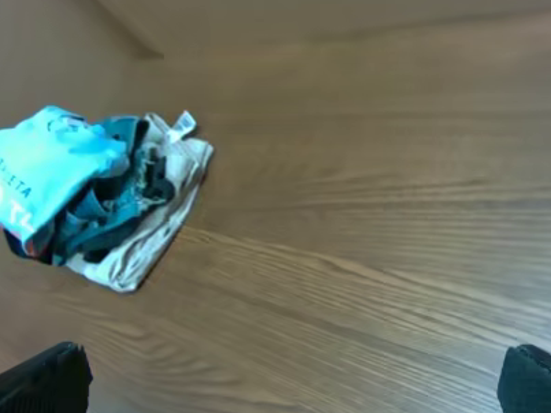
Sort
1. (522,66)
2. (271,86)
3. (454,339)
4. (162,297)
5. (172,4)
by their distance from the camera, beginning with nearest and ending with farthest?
1. (454,339)
2. (522,66)
3. (162,297)
4. (271,86)
5. (172,4)

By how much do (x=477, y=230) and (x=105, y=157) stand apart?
475 millimetres

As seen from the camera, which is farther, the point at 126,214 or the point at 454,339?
the point at 126,214

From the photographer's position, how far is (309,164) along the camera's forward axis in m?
0.614

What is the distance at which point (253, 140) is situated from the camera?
70.1cm

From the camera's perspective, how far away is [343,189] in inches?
22.08

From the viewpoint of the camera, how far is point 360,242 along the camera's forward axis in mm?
512

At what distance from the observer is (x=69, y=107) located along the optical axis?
96.6cm

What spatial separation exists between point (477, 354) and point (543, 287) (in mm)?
85

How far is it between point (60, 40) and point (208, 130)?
0.425 m

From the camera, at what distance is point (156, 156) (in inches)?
27.29

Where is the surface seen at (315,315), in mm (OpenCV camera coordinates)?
(45, 122, 497)

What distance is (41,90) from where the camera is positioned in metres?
0.917

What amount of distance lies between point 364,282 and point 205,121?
44.9cm

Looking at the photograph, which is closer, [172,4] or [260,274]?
[260,274]

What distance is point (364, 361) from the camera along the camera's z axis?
44.2 centimetres

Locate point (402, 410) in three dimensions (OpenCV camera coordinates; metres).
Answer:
(0.117, 0.188, 0.402)

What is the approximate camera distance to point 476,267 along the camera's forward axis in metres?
0.428

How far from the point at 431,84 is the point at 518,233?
0.240 metres

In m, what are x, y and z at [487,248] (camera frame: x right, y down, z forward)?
(0.211, 0.042, 0.432)

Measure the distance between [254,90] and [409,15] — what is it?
275 mm

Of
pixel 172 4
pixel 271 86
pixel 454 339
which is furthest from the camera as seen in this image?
pixel 172 4

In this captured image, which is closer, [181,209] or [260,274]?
[260,274]
